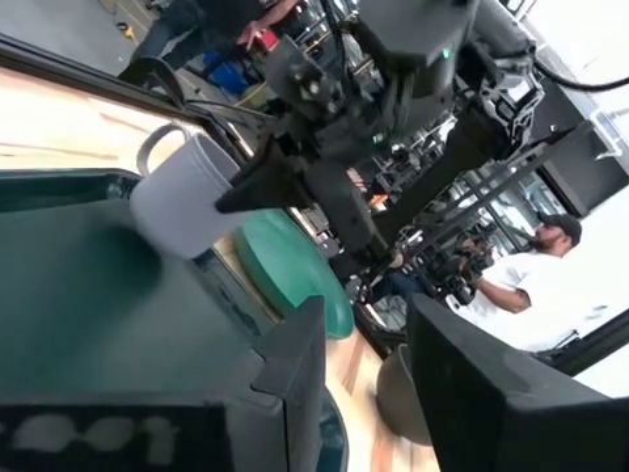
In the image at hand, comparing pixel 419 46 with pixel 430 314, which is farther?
pixel 419 46

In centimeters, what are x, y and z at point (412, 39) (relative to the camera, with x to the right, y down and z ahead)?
(5.8, -11.7, 25.1)

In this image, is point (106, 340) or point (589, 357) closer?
point (106, 340)

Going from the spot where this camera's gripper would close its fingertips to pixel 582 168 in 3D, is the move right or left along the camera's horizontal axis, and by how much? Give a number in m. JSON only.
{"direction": "right", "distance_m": 2.608}

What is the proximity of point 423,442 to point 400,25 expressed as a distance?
58.1 cm

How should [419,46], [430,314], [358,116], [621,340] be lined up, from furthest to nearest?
[621,340]
[358,116]
[419,46]
[430,314]

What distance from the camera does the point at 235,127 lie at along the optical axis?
93.2 centimetres

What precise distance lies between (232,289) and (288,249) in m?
0.275

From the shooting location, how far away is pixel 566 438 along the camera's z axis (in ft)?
0.148

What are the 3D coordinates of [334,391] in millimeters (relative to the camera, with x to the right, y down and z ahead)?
(28, 208, 566)

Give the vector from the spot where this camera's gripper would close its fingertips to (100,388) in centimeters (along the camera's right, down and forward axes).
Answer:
(-15.4, 7.9, 17.1)

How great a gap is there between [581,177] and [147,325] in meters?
4.641

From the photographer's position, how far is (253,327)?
47.3 centimetres

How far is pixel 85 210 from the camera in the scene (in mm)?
385

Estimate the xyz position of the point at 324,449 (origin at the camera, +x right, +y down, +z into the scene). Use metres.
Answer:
(0.010, 0.219, 0.433)

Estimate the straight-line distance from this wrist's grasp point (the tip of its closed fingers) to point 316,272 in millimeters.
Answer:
639

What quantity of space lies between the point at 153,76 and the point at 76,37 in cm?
313.1

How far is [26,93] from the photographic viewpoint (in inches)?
16.92

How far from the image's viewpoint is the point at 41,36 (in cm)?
276.9

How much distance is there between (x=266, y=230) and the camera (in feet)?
2.336

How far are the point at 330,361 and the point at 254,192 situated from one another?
0.364 meters

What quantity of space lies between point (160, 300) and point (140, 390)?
9.8cm

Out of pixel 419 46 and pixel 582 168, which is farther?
pixel 582 168

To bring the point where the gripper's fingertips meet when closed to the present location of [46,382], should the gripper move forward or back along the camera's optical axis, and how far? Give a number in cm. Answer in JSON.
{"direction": "forward", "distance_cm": 14.4}

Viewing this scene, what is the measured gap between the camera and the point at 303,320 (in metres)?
0.088

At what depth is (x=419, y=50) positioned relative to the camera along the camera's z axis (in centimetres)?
24.8

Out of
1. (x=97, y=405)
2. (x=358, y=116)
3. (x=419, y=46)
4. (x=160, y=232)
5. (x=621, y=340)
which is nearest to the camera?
(x=97, y=405)
